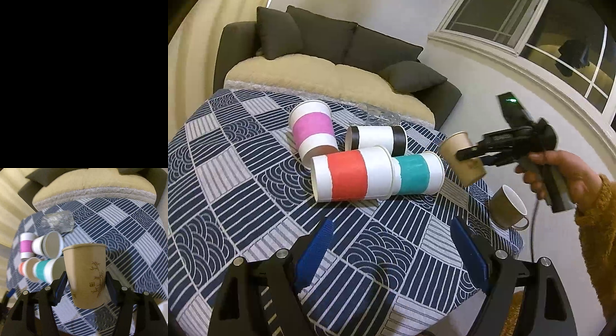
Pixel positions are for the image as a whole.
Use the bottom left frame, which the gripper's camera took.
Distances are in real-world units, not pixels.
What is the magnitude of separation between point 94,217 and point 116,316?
298 millimetres

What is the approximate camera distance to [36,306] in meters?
0.203

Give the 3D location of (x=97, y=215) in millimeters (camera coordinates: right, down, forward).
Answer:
(45, -120, 237)

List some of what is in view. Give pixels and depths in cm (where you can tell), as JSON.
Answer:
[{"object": "clear glass tumbler", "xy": [59, 223]}, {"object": "desk", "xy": [131, 235], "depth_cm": 18.8}, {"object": "brown paper cup", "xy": [86, 278], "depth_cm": 8.8}]

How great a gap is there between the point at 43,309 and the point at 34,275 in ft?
0.580

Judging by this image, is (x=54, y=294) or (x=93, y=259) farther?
(x=93, y=259)

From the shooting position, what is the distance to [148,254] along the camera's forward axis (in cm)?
16.0

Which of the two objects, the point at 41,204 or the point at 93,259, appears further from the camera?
the point at 41,204

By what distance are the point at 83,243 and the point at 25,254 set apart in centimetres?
20.4

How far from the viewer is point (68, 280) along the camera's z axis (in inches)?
4.10

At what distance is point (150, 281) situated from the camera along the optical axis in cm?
13.9

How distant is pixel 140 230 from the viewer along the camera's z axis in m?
0.185

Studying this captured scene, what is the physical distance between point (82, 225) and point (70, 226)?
0.039m

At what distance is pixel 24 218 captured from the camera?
415mm

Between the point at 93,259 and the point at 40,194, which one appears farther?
the point at 40,194

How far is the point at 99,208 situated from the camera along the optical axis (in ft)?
0.802

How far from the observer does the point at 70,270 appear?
96 mm

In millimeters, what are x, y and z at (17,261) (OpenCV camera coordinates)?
(-341, 46, 300)
